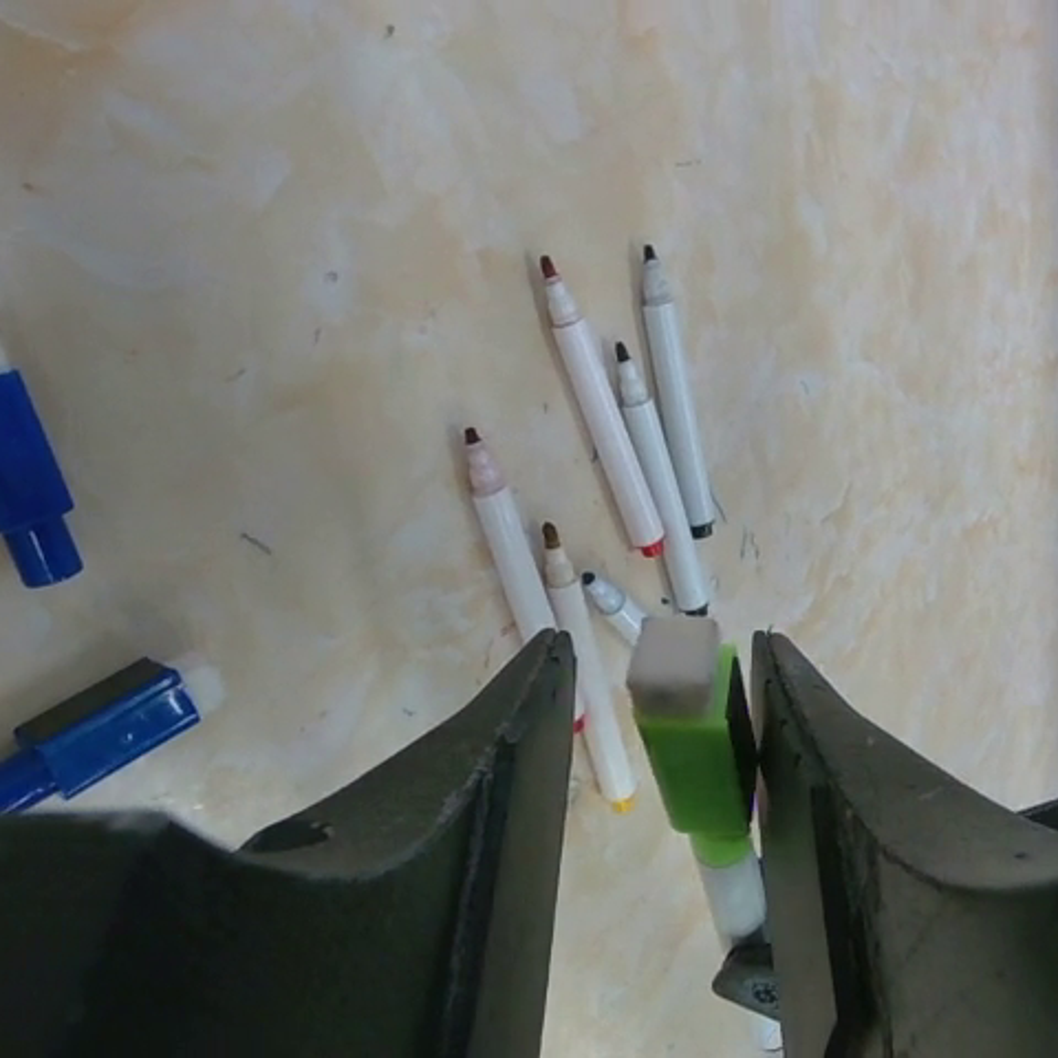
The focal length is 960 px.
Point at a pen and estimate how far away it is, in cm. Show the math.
Position in the image: (576, 340)
Opposite edges: (545, 256), (653, 556)
Span in the image = sqrt((653 - 545)^2 + (556 - 256)^2) = 319 px
Actual span ≈ 8.7 cm
Distance = focal length * actual span / span in the image = 960 * 8.7 / 319 = 26.2 cm
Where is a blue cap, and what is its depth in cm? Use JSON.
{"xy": [42, 549], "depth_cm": 14.8}
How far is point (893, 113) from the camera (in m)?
0.38
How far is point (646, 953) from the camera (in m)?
0.30
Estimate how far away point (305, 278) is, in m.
0.19
